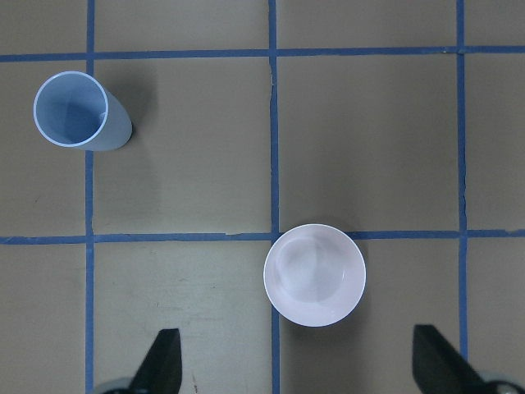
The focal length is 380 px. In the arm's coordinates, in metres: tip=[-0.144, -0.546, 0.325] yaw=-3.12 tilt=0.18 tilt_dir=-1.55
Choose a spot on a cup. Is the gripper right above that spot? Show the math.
Cup: at (77, 115)
Going straight down, the gripper lands at: (277, 261)
Offset right in the image ~ -0.240 m
Offset up in the image ~ 0.184 m
Image right, in the arm's axes = (cos(yaw), sin(yaw)) = (cos(-3.12), sin(-3.12)) = (-1.000, -0.022)
Image up, in the arm's axes = (-sin(yaw), cos(yaw)) = (0.022, -1.000)
Move = offset right * image right + offset up * image up = -0.240 * (-1.000, -0.022) + 0.184 * (0.022, -1.000) = (0.244, -0.179) m
Goal = tip + move = (-0.144, -0.546) + (0.244, -0.179) = (0.100, -0.725) m
Length of the move = sqrt(0.244**2 + (-0.179)**2) = 0.303 m
Lined up (within 0.02 m)? 0.303 >= 0.02, so no
